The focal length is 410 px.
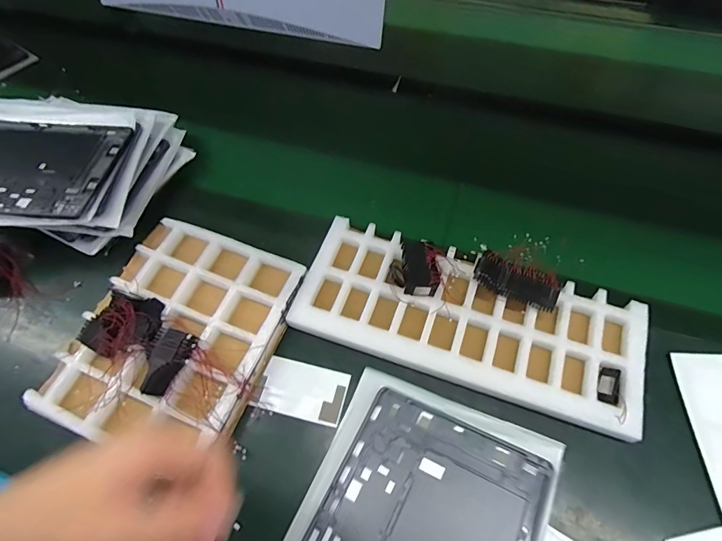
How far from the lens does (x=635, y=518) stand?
1.245ft

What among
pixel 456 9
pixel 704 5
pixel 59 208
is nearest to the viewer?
pixel 59 208

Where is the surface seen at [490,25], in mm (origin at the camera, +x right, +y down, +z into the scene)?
(341, -648, 1079)

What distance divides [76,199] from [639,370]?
2.141 ft

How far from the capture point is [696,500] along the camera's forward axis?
1.254ft

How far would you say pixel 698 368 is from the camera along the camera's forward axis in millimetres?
435

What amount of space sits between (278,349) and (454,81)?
3.341 feet

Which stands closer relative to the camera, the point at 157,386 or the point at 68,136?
the point at 157,386

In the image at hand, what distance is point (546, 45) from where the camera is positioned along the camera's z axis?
114.8 centimetres

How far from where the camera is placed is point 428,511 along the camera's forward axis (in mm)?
349

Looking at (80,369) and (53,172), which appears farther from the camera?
(53,172)

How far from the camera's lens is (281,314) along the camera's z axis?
0.46m

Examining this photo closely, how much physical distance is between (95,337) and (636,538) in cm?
55.0

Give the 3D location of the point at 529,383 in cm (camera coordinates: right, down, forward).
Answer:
(17.1, 11.4, 41.4)

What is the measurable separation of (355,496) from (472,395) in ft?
0.52

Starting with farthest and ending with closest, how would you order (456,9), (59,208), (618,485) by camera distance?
(456,9), (59,208), (618,485)

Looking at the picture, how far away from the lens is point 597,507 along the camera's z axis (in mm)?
384

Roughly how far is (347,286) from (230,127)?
360 millimetres

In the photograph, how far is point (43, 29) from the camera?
85.1cm

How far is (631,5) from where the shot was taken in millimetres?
853

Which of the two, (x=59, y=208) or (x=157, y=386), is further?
(x=59, y=208)

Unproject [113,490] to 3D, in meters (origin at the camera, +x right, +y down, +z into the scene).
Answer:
(-0.133, 0.119, 0.220)

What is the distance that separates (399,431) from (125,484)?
0.782ft
